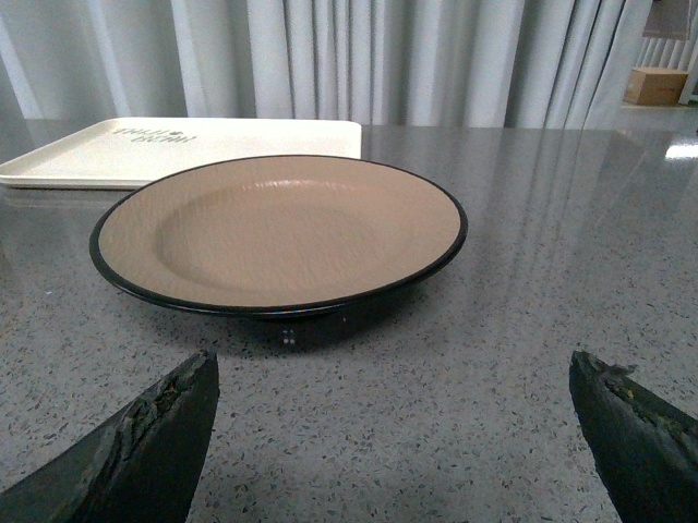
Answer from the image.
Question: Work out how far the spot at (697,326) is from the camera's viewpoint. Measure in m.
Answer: 0.26 m

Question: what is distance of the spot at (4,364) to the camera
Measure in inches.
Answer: 9 in

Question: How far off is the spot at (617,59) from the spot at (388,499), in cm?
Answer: 73 cm

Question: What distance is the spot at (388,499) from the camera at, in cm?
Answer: 16 cm

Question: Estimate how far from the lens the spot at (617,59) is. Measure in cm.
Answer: 64 cm

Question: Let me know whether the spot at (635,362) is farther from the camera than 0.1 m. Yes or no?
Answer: Yes

